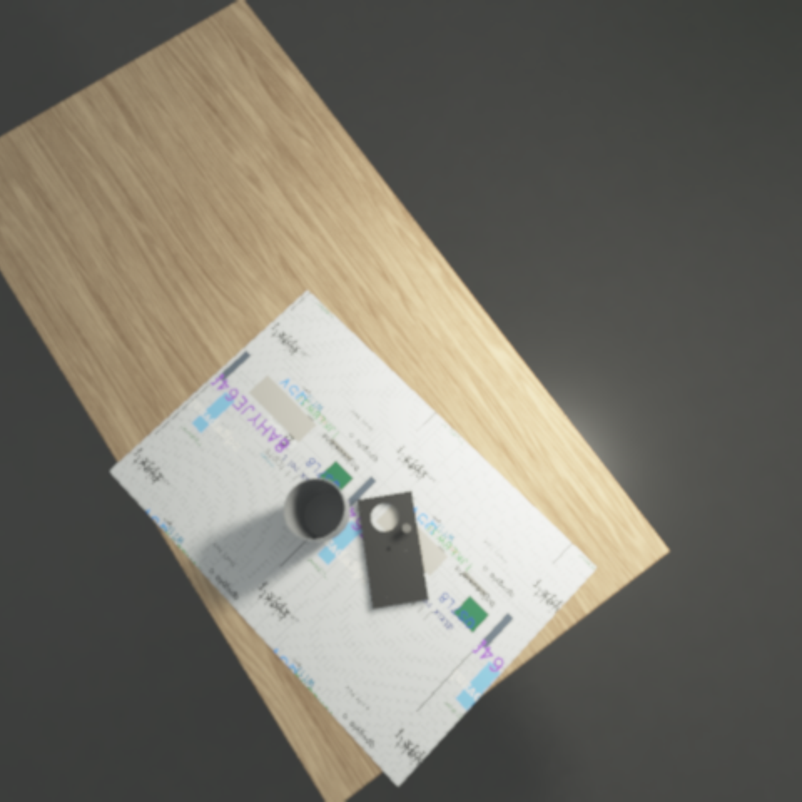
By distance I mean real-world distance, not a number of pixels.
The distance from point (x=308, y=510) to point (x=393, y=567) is 16.7cm.
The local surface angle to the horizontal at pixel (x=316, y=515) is 0°.
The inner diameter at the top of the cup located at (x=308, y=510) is 8.9cm.
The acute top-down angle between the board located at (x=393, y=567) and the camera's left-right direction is 81°.
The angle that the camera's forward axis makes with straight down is 14°.
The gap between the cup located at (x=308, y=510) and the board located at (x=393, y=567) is 1.5cm.
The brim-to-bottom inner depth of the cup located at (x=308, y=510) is 10.6cm.
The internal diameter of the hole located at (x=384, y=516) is 4.5cm.
